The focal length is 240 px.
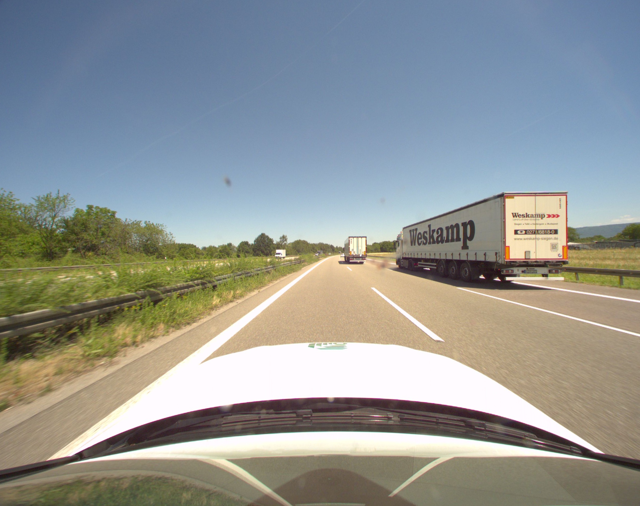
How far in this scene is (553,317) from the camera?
18.1 feet

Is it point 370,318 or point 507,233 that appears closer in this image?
point 370,318

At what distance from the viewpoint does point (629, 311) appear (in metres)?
6.04

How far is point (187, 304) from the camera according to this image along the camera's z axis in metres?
5.38

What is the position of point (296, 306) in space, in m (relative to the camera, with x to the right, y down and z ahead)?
(-0.82, 1.58, 6.95)

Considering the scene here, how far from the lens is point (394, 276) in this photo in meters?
15.6

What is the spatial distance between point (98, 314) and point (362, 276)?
13.0 meters

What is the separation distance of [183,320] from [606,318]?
9583mm

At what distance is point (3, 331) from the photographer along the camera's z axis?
3.19 metres

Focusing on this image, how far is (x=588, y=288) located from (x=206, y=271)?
49.8 ft

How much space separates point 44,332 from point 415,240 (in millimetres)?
20349

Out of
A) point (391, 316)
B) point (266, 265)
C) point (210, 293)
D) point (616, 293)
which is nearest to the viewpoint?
point (391, 316)

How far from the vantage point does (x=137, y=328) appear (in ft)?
14.8

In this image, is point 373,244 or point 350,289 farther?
point 373,244

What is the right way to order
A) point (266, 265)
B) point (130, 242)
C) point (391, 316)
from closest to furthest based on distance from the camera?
1. point (391, 316)
2. point (266, 265)
3. point (130, 242)

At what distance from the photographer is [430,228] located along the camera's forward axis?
17.1 metres

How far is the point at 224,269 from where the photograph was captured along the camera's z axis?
10107 mm

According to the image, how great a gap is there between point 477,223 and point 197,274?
12.3 meters

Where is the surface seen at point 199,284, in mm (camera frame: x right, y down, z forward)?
(-4196, 1087, 8056)

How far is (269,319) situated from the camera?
5.63 metres

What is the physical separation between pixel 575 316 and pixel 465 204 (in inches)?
321

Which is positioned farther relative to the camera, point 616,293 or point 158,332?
point 616,293

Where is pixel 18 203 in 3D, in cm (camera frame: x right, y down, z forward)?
(-3570, -553, 2796)
